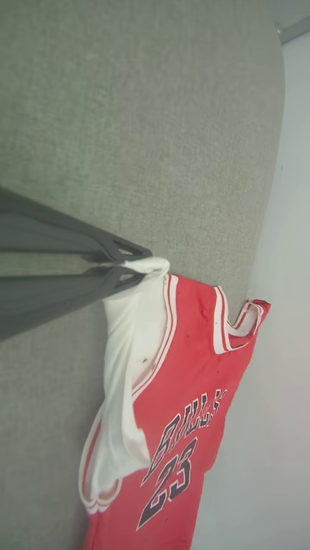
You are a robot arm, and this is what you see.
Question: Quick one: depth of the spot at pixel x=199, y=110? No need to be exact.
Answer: Its depth is about 17 cm.

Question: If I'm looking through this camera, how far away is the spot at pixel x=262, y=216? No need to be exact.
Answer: 29 cm or so.

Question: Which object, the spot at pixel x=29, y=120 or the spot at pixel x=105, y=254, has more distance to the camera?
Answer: I'd go with the spot at pixel x=29, y=120.

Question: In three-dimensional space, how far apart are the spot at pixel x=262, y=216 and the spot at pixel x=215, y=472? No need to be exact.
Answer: It's about 61 cm.

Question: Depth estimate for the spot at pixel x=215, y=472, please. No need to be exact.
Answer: Somewhere near 51 cm.

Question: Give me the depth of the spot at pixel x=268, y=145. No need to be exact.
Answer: 27 cm.

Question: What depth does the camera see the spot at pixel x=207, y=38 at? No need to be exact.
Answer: It's about 16 cm away.

